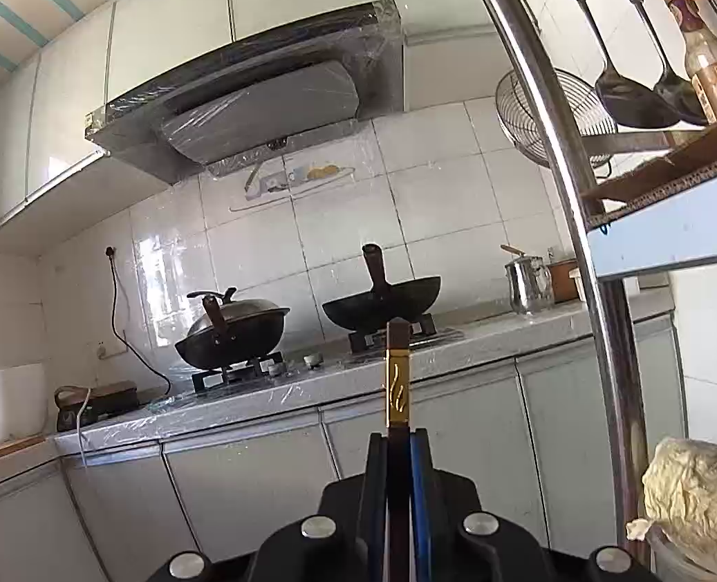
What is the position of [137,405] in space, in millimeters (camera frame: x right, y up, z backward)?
(-751, -360, -1261)

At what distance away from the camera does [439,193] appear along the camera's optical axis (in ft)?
4.468

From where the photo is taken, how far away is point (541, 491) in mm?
738

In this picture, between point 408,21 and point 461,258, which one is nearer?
point 408,21

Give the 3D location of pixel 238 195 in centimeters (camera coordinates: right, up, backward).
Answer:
(-42.3, 33.9, -144.0)

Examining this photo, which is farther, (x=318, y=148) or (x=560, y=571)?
(x=318, y=148)

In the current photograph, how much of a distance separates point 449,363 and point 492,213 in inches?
29.23

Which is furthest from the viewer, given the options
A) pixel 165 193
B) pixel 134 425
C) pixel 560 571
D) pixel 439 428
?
pixel 165 193

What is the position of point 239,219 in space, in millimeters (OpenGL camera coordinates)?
(-414, 253, -1434)

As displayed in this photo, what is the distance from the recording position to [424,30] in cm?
97.8

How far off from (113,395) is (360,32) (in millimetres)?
1235

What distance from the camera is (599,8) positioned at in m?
0.656

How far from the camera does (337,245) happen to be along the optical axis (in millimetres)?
1389

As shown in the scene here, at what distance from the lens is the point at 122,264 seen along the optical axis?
148.0cm

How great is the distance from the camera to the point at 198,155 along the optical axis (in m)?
1.330

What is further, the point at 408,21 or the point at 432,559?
the point at 408,21

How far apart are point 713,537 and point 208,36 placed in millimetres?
1467

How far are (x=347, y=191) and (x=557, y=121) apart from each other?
1.107m

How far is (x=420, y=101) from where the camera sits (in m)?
1.332

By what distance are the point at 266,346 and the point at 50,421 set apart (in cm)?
79.7

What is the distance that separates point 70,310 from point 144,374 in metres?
0.480

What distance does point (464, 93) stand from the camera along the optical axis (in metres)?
1.312

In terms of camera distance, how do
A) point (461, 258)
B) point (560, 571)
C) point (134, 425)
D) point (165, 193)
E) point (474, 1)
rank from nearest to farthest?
point (560, 571) < point (134, 425) < point (474, 1) < point (461, 258) < point (165, 193)
